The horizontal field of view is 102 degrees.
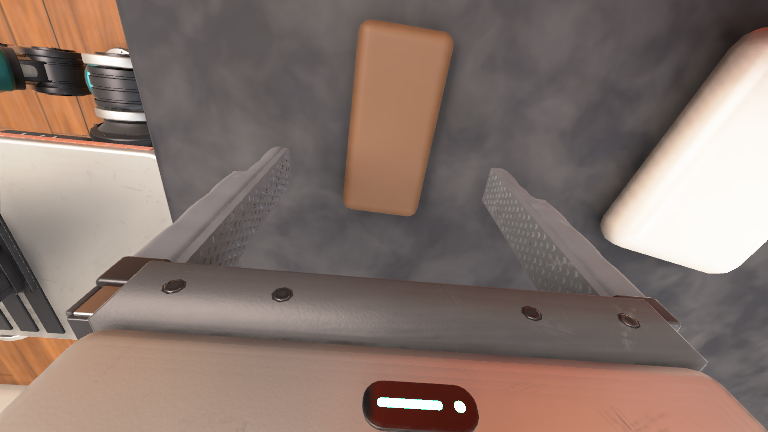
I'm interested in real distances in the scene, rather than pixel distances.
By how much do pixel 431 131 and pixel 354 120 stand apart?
0.175 ft

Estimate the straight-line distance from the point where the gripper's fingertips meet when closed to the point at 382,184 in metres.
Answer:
0.028

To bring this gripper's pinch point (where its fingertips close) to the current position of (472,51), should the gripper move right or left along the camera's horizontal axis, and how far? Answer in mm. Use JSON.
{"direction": "right", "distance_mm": 54}

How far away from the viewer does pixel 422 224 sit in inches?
10.61

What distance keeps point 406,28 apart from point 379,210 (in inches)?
4.86

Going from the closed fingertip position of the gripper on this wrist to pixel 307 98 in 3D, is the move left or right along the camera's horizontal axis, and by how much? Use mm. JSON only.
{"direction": "left", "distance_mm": 57}

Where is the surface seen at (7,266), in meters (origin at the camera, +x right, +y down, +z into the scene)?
(-0.529, 0.071, 0.442)

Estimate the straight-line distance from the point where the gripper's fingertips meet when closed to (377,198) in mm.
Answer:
37

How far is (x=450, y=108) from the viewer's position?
22.3 centimetres

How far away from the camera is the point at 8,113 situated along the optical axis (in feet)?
3.026

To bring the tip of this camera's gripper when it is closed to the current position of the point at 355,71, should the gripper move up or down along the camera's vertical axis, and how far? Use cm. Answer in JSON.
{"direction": "up", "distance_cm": 6.6}

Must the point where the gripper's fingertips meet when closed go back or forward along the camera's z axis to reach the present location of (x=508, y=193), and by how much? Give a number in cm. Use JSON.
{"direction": "back", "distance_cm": 3.4}

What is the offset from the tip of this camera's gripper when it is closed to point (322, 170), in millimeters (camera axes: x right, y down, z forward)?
(-52, -9, 39)

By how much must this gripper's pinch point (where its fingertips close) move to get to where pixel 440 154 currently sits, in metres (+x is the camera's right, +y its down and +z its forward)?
(0.039, -0.020, 0.033)

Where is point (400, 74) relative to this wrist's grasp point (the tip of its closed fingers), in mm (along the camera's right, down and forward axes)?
(7, -62, -9)

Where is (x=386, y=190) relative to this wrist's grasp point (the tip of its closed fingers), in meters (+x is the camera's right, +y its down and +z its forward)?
(-0.002, 0.008, 0.030)

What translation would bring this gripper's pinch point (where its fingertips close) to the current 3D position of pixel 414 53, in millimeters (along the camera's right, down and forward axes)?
(15, -72, -14)

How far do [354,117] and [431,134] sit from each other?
5.4cm

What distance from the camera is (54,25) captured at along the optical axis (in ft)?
2.675

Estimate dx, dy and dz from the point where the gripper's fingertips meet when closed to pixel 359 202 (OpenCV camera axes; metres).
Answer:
(-0.022, 0.016, 0.035)
